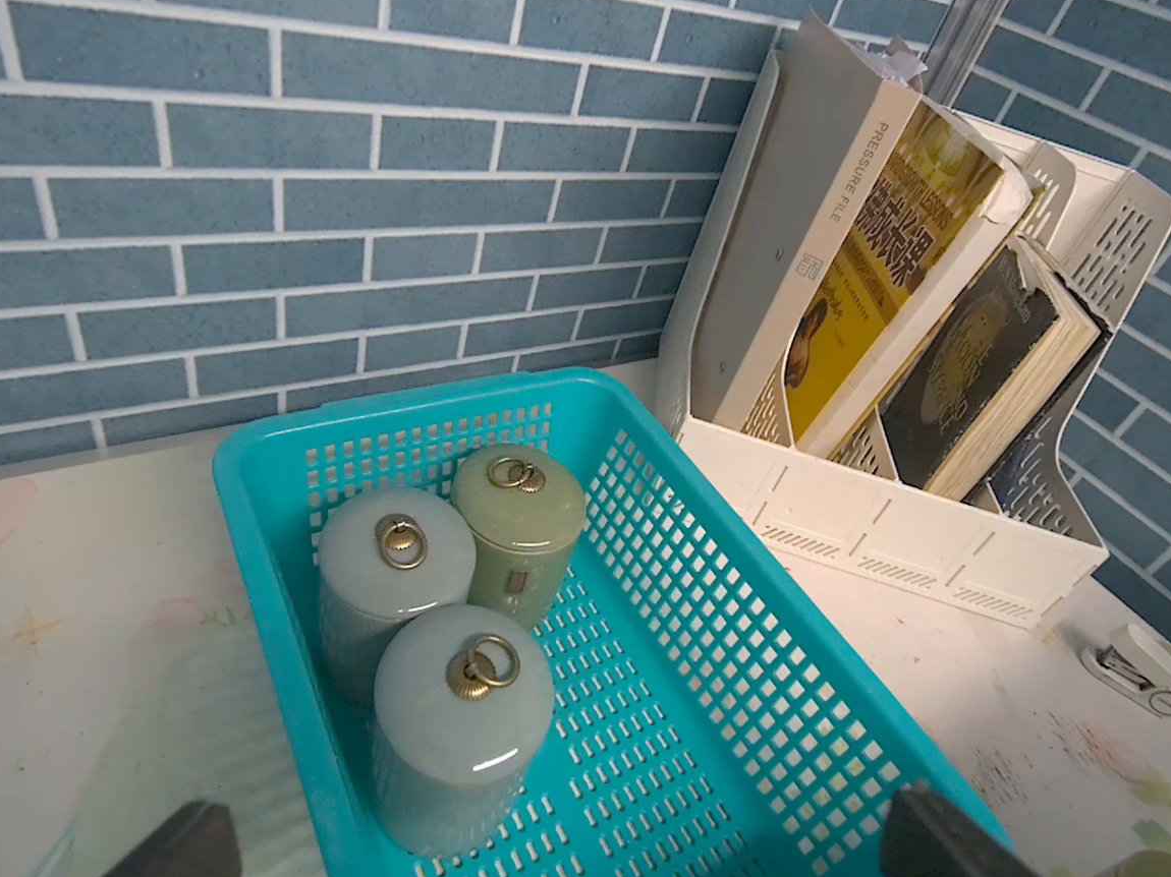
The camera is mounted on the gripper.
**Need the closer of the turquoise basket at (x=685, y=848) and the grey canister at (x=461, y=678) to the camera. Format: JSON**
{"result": "grey canister"}

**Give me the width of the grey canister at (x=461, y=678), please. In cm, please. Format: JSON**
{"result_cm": 7}

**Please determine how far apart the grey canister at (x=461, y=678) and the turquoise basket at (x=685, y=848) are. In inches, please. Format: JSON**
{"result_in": 7}

